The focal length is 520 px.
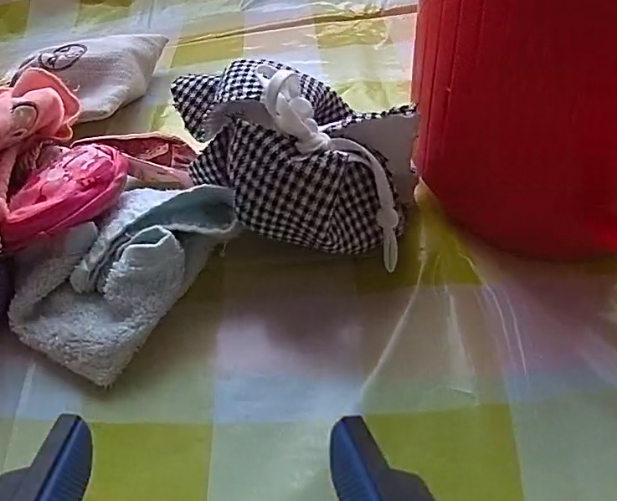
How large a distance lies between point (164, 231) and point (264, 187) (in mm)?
43

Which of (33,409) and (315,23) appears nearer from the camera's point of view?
(33,409)

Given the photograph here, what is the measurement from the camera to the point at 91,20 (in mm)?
437

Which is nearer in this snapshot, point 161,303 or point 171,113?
point 161,303

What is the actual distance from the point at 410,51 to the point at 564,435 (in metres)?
0.278

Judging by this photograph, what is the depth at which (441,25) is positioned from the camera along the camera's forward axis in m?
0.187

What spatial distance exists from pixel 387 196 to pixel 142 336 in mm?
110

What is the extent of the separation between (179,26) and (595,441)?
0.424 m

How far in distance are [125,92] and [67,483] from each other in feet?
0.879

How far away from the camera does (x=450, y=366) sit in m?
0.191

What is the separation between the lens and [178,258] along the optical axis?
19.6 cm

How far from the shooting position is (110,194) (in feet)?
0.671

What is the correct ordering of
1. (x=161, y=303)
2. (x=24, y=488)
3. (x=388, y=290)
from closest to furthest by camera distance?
(x=24, y=488) < (x=161, y=303) < (x=388, y=290)

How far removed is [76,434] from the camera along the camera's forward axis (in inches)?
3.81

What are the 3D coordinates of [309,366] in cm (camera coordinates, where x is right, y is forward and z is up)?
(0.1, 19.5, -4.4)

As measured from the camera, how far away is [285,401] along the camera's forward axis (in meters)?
0.186

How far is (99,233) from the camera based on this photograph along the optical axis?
20.2cm

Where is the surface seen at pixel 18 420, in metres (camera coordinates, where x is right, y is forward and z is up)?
(-0.120, 0.183, -0.071)

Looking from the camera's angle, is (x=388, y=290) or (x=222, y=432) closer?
(x=222, y=432)

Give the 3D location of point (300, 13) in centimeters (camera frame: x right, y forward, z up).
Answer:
(0.1, 39.8, 19.6)

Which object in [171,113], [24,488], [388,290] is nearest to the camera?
[24,488]

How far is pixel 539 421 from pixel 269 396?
0.104 m

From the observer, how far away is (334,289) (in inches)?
8.60
